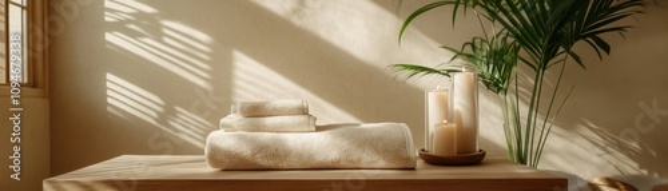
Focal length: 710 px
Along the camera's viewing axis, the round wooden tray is 1.64m out.
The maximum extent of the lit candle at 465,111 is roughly 0.20m.
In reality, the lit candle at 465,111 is 0.06m wide.
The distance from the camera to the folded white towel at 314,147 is 1.58m.
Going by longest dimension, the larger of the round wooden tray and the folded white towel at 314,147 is the folded white towel.
